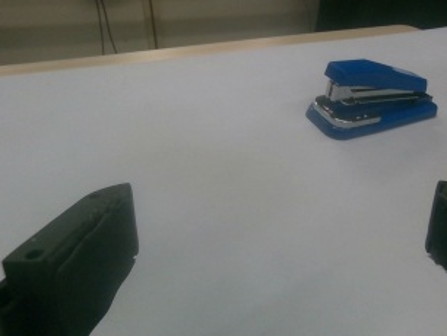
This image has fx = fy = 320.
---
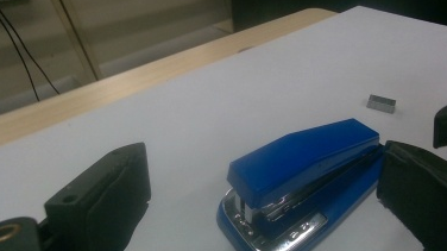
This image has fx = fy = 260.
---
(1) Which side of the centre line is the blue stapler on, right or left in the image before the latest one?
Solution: right
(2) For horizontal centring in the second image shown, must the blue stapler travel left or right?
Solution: left
